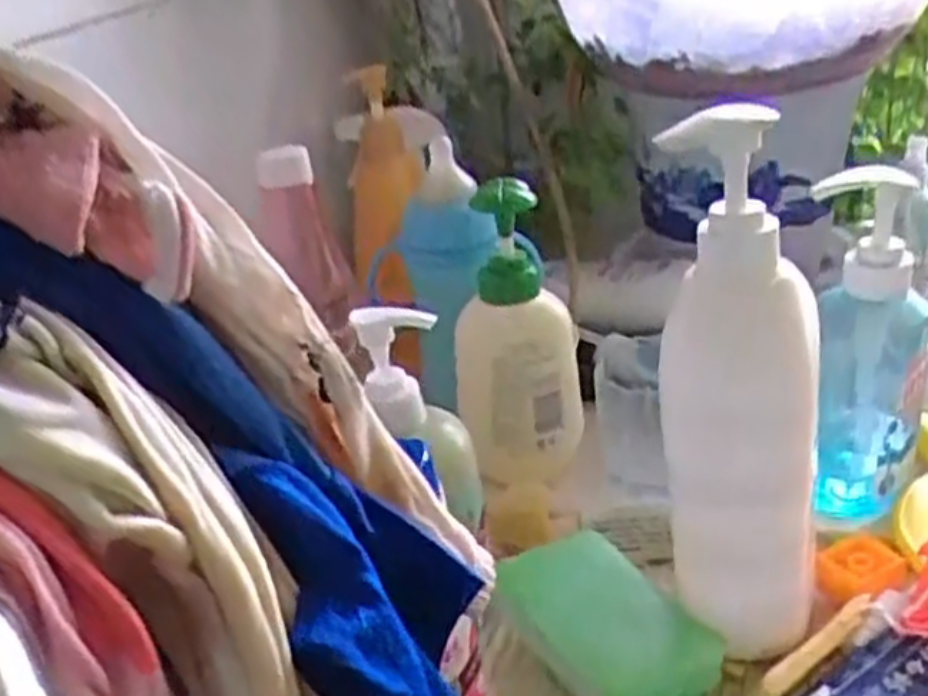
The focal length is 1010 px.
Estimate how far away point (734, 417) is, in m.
0.426
